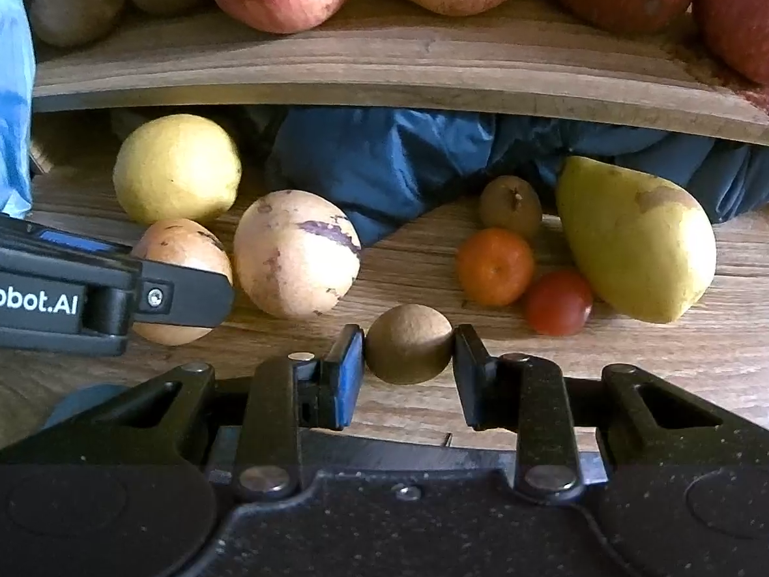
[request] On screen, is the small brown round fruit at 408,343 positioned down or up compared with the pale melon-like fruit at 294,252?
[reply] Down.
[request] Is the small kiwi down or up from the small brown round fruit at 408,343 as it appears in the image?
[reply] Up.
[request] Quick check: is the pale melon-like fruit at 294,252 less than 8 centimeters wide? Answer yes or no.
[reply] Yes.
